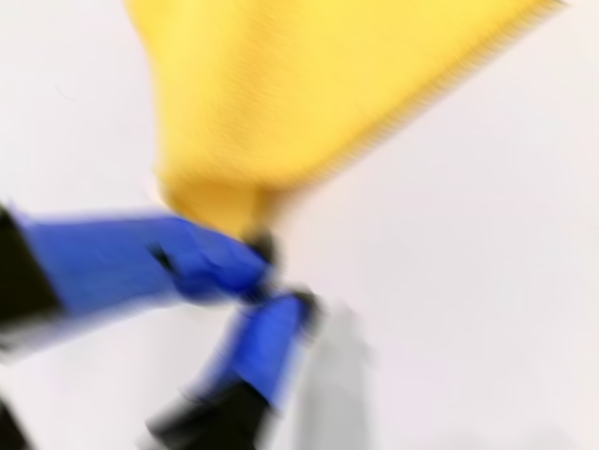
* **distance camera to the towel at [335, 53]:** 7.2 inches
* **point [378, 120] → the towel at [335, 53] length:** 1.2 inches
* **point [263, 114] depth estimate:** 7.4 inches
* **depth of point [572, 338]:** 4.5 inches
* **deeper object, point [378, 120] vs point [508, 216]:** point [378, 120]
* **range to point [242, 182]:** 7.3 inches
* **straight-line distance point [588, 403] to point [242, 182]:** 4.7 inches
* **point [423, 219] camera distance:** 6.0 inches
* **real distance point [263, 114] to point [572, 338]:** 4.6 inches
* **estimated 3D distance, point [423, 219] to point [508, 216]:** 1.0 inches
